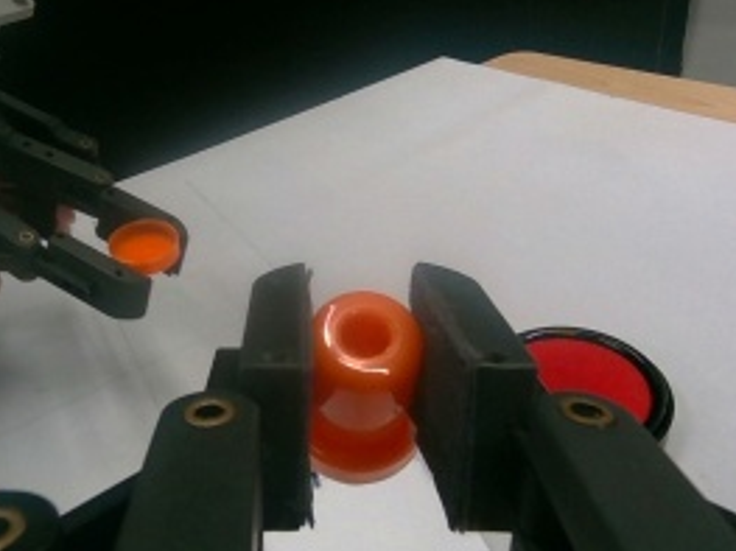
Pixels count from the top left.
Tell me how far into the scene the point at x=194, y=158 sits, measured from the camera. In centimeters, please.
50.7
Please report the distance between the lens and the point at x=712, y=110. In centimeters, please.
46.9
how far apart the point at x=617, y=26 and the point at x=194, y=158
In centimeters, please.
110.2
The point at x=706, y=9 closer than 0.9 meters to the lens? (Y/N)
N.
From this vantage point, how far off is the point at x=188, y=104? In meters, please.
0.716
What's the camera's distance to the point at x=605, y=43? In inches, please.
50.9
